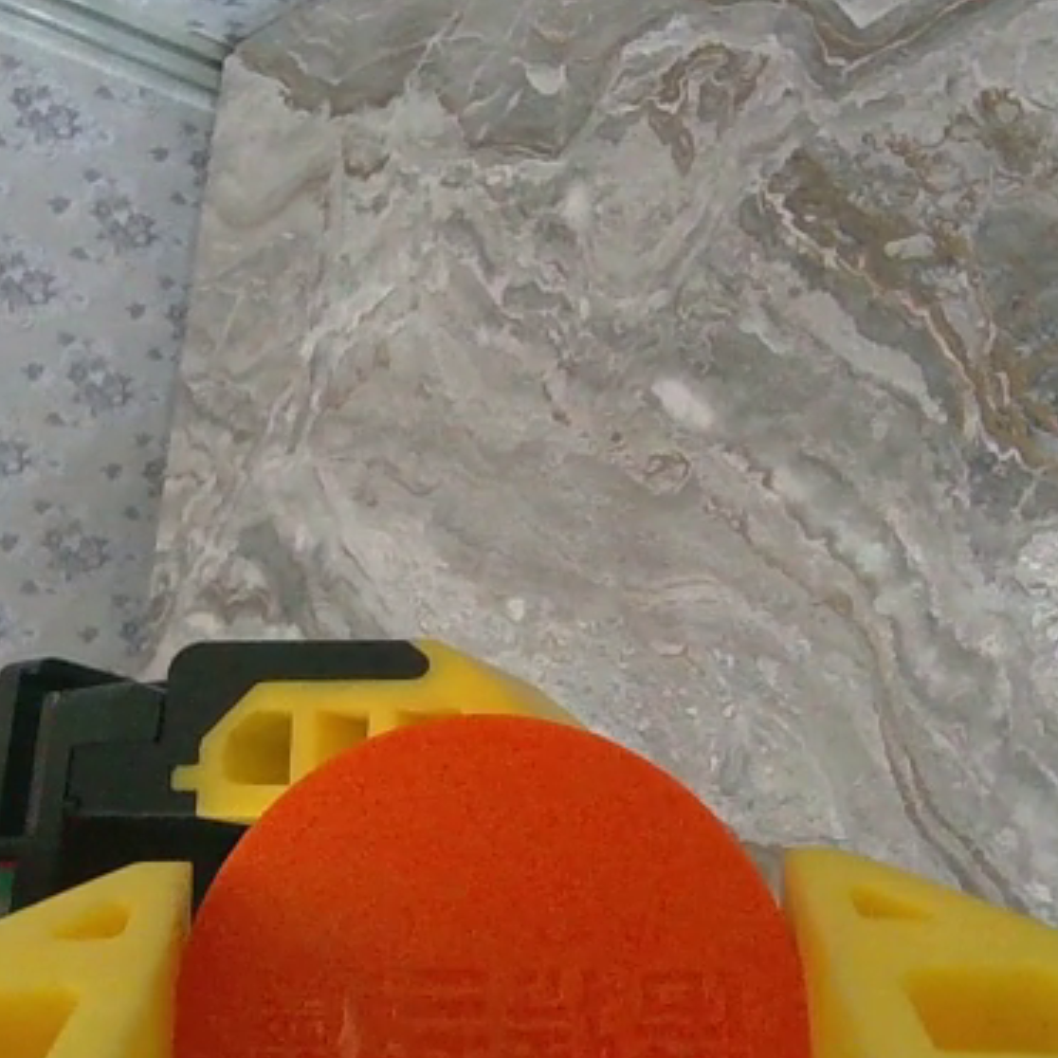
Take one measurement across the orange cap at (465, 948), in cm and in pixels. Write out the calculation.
Real size ~ 4.5 cm
Endpoints: (186, 948), (794, 948)
Size in the image = 794 - 186 = 608 px
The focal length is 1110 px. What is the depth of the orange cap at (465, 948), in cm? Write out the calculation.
Depth = focal length * real size / size in the image = 1110 * 4.5 / 608 = 8.2 cm
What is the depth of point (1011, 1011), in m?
0.071
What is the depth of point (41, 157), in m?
0.751
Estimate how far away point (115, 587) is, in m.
0.793
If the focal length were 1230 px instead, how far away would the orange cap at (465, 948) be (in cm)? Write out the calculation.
Depth = focal length * real size / size in the image = 1230 * 4.5 / 608 = 9.1 cm
